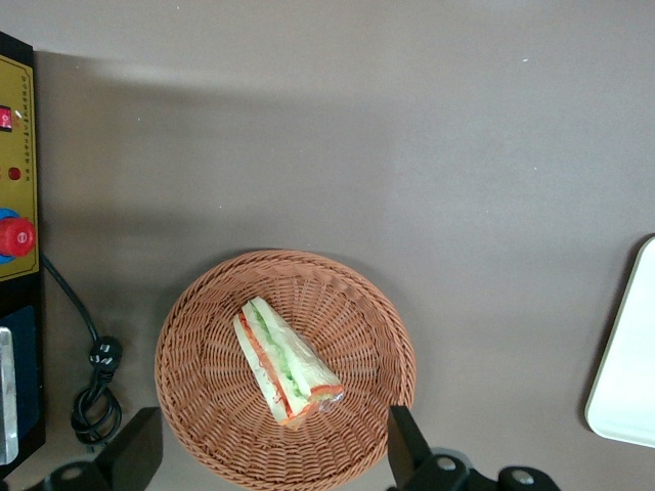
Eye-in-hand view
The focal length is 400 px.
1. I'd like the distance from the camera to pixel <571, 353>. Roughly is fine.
Around 49 centimeters
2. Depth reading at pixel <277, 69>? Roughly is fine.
Around 45 centimeters
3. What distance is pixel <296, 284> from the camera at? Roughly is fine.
Around 47 centimeters
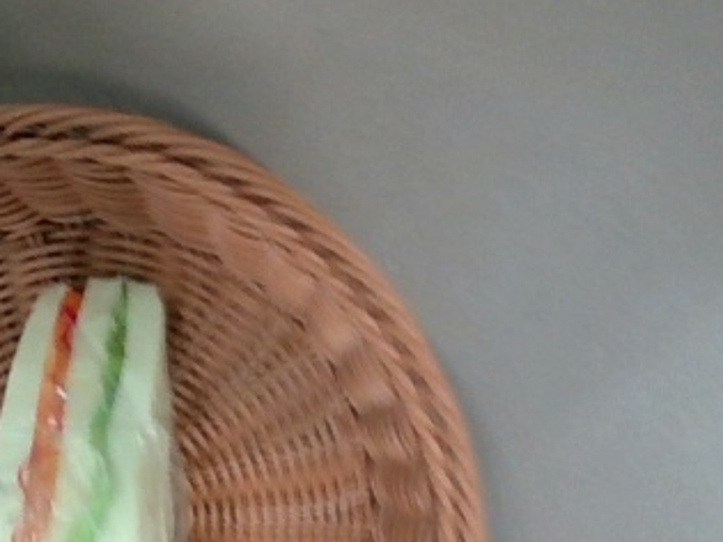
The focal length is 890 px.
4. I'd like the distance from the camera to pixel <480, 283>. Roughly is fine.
Around 33 centimeters
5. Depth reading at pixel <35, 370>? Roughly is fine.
Around 27 centimeters
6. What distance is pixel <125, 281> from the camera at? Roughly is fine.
Around 31 centimeters
